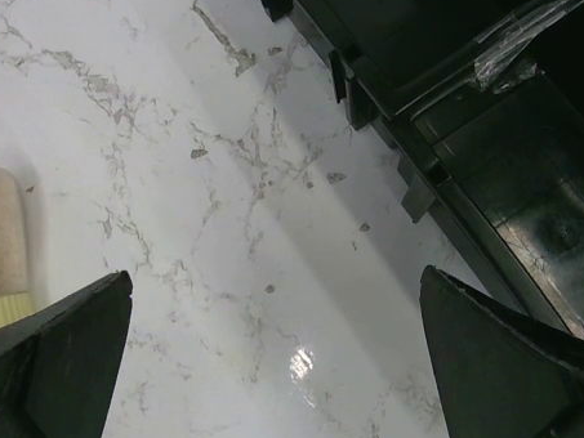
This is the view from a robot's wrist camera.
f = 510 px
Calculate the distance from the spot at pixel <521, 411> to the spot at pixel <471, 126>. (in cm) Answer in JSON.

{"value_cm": 22.5}

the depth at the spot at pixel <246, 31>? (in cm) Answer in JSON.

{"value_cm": 32.0}

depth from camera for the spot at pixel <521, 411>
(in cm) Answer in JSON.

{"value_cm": 8.8}

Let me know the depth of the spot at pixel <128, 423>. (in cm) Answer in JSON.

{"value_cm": 28.8}

